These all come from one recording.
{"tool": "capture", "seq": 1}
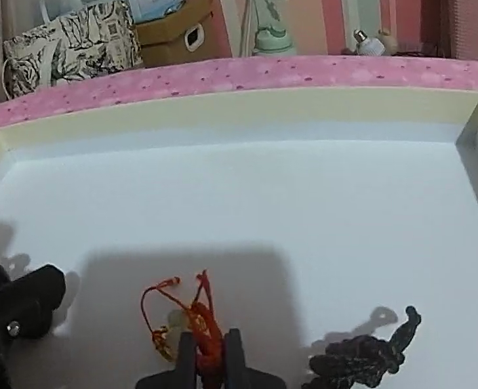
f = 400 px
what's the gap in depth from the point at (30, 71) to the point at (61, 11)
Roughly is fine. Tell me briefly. Approximately 19 cm.
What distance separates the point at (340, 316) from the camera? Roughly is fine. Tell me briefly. It's about 14 cm away.
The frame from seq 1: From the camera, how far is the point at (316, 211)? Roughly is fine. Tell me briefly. I'd estimate 19 cm.
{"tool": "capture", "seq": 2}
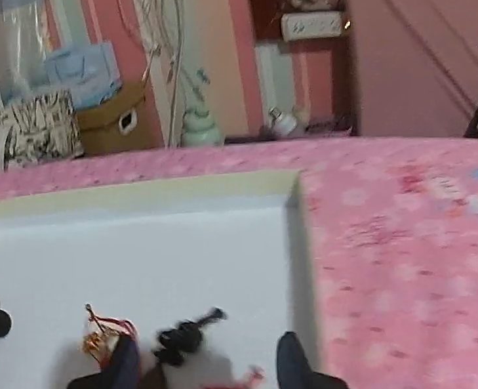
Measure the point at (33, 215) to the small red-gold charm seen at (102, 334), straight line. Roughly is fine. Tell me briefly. About 17 cm.
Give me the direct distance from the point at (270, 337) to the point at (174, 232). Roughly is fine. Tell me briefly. 13 cm
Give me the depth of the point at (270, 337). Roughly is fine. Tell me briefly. The camera is 22 cm from the point at (270, 337).
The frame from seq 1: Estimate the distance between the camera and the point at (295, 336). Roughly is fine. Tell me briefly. About 14 cm from the camera.
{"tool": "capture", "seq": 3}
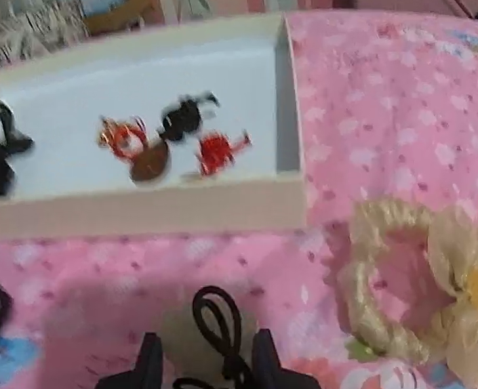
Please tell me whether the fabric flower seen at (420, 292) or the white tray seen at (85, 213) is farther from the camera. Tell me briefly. Looks like the white tray.
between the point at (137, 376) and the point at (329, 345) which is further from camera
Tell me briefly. The point at (329, 345) is farther.
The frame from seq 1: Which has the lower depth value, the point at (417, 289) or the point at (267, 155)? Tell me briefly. I'd say the point at (417, 289).
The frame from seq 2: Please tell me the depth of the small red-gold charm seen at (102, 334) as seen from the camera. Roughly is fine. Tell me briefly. That's 23 cm.
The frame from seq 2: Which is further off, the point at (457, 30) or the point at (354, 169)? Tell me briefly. The point at (457, 30) is the more distant one.
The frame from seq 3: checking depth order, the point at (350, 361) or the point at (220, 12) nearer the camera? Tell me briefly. The point at (350, 361), I think.
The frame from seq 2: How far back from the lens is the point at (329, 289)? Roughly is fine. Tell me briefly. It's 25 cm away.
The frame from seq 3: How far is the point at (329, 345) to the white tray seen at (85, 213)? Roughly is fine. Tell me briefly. Estimated: 13 cm.
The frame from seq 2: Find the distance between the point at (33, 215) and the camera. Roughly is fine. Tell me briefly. 35 cm, roughly.
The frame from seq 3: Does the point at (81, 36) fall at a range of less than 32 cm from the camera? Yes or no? no
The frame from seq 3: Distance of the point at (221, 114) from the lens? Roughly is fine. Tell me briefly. 28 cm.
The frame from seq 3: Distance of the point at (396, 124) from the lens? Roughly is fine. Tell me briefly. 24 cm from the camera.
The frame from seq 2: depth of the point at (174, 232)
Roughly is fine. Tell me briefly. Estimated at 32 cm.
